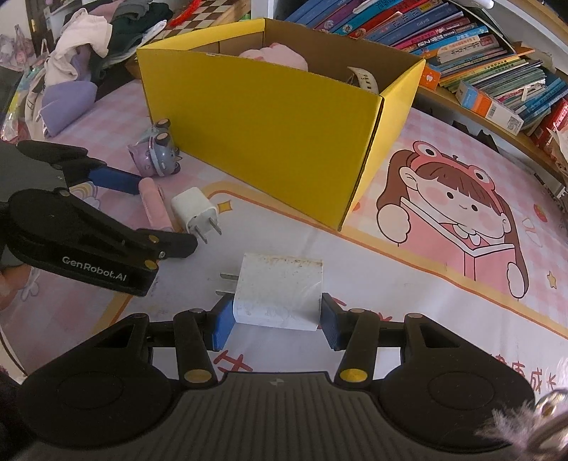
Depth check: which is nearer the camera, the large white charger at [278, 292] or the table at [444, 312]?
the large white charger
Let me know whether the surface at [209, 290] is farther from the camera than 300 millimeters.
no
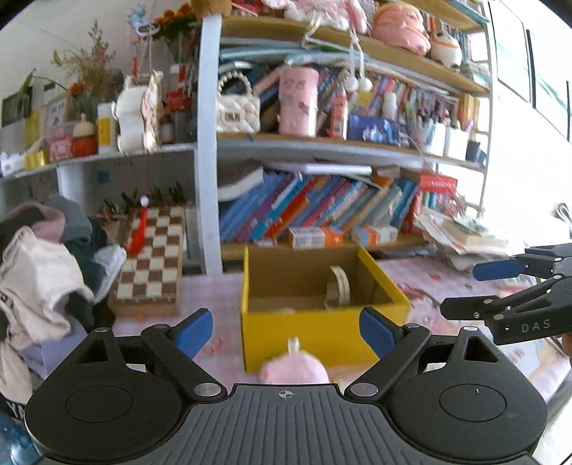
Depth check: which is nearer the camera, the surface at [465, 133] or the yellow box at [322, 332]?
the yellow box at [322, 332]
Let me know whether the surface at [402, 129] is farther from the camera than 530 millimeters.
yes
